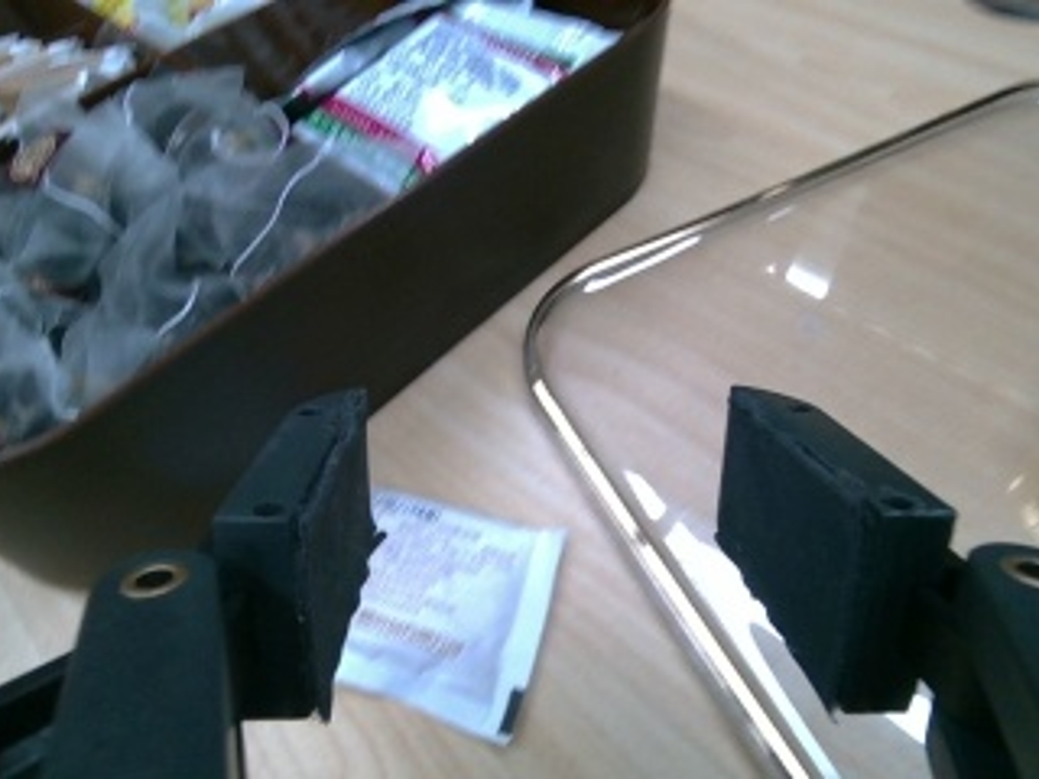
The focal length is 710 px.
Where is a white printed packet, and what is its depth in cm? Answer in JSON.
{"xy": [443, 647], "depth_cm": 16.0}
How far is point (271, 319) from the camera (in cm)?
15.0
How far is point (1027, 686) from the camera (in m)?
0.05
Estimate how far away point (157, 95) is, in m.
0.20
